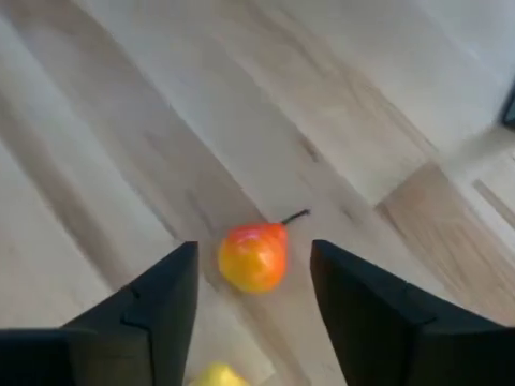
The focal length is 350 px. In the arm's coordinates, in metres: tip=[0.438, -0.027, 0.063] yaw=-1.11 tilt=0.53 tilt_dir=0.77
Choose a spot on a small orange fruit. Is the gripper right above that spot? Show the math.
Small orange fruit: at (253, 248)
Where the gripper would land: (270, 249)
Offset right in the image ≈ -0.008 m
Offset up in the image ≈ 0.000 m
Image right, in the arm's axes = (cos(yaw), sin(yaw)) = (cos(-1.11), sin(-1.11)) = (0.445, -0.896)
Image up, in the arm's axes = (-sin(yaw), cos(yaw)) = (0.896, 0.445)
Move = offset right × image right + offset up × image up = -0.008 × (0.445, -0.896) + 0.000 × (0.896, 0.445) = (-0.004, 0.007) m
Goal = tip + move = (0.438, -0.027) + (-0.004, 0.007) = (0.434, -0.020) m
Distance to move = √((-0.004)² + 0.007²) = 0.008 m
Lined up (within 0.02 m)? 0.008 < 0.02, so yes
